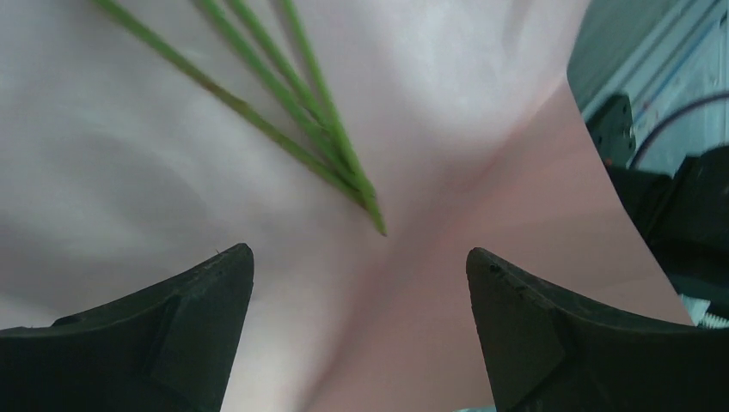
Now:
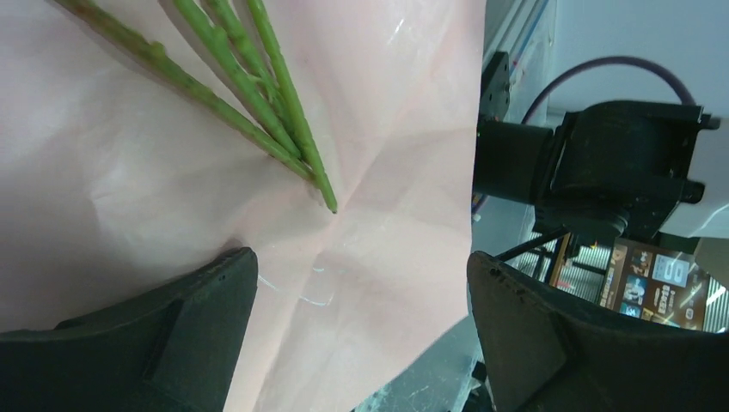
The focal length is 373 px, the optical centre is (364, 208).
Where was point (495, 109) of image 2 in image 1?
[607, 152]
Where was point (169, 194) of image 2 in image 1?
[247, 186]
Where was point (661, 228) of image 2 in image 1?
out of view
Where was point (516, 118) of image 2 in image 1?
[654, 166]
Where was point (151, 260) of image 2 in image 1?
[229, 230]
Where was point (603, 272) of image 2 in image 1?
out of view
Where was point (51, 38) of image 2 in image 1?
[186, 83]
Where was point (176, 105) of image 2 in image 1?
[257, 125]
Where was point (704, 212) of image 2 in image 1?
out of view
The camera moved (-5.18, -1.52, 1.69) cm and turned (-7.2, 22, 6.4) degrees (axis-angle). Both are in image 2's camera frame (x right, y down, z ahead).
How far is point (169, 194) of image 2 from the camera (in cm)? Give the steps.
In image 1: (247, 186)
Lens distortion: small
With the camera's turn undone = (247, 186) rotated by (7.2, -22, -6.4) degrees = (48, 153)
Parallax in x = 48 - 169 = -121 px
Pixels from centre = 48 - 364 = -316 px
Depth = (focal length · move right - pixels from centre · move ahead) / parallax = (373 · (-5.18) - (-316) · 1.69) / (-121) = (-1932.14 - (-534.04)) / (-121) = -1398.1 / (-121) = 11.6 cm
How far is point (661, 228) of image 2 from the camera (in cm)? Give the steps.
In image 1: out of view, so can't triangulate
Depth by eye ≈ 23.1 cm
